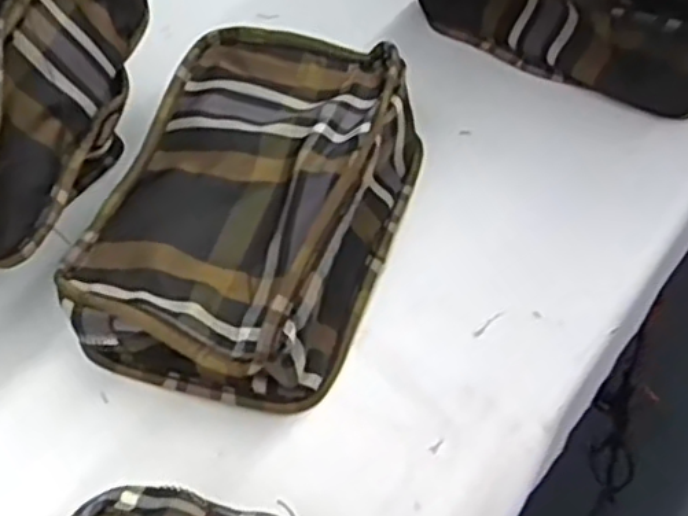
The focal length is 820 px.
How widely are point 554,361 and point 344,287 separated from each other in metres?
0.097

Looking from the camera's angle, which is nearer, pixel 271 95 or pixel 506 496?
pixel 506 496

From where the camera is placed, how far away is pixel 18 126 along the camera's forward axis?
1.138ft

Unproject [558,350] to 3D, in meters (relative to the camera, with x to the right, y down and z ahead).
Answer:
(0.093, 0.040, 0.365)

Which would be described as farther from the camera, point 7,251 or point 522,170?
point 522,170

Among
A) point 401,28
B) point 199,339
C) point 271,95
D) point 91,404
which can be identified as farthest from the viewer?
point 401,28

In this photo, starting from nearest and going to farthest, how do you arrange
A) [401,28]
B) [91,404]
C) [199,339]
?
[199,339], [91,404], [401,28]

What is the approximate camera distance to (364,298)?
38.0 cm

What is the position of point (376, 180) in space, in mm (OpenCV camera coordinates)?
(16, -39, 410)

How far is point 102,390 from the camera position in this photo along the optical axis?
0.366 metres

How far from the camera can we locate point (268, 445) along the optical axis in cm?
34.0

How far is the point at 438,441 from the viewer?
0.339 meters

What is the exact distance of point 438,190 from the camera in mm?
438

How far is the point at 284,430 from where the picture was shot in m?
0.345

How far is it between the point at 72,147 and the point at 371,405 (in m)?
0.175

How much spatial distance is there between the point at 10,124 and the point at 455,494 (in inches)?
9.37

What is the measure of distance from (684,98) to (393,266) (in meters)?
0.188

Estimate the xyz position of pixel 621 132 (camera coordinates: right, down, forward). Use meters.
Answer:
(0.152, -0.069, 0.455)

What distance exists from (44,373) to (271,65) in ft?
0.629

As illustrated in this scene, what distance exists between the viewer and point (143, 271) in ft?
1.128

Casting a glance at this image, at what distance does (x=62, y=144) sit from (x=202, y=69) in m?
0.100

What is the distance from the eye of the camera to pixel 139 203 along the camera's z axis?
15.19 inches

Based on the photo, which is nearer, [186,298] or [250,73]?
[186,298]
